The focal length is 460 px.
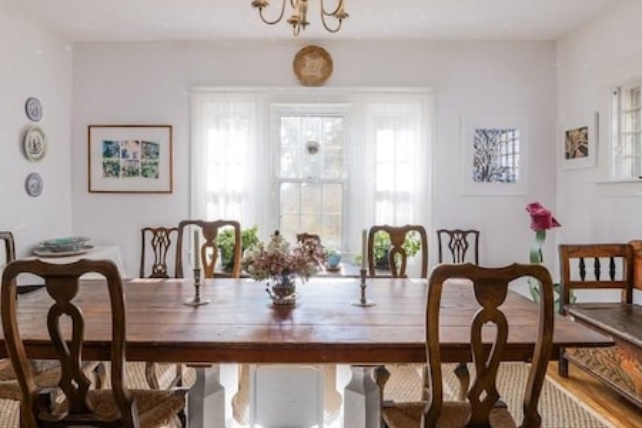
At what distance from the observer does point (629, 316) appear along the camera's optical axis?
117 inches

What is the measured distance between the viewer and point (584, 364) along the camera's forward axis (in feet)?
10.1

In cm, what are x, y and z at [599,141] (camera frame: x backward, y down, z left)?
(-373, -58, -222)

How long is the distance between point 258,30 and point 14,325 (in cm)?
319

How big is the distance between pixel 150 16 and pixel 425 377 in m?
3.27

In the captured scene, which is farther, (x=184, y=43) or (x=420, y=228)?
(x=184, y=43)

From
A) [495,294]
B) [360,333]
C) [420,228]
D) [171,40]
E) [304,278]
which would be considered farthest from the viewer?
[171,40]

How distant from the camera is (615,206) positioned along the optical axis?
139 inches

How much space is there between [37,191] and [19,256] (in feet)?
1.78

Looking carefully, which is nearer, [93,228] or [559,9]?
[559,9]

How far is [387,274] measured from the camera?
13.4ft

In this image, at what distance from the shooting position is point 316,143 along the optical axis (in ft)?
14.2

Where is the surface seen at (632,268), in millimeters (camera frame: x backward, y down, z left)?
(-3270, 380, -2162)

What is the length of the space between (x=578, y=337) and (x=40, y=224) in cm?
394

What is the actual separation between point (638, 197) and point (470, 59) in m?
1.84

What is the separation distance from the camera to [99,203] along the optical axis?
428 centimetres

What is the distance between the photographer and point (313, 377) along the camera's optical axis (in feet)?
6.68

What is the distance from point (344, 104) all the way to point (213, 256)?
2.04m

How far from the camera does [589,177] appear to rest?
12.7ft

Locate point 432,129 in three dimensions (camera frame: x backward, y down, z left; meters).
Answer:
(-4.26, -0.78, -1.02)

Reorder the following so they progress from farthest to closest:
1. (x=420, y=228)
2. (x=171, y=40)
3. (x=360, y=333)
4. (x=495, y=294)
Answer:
(x=171, y=40) → (x=420, y=228) → (x=360, y=333) → (x=495, y=294)

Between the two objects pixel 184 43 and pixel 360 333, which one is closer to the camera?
pixel 360 333

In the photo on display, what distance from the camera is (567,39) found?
410 centimetres
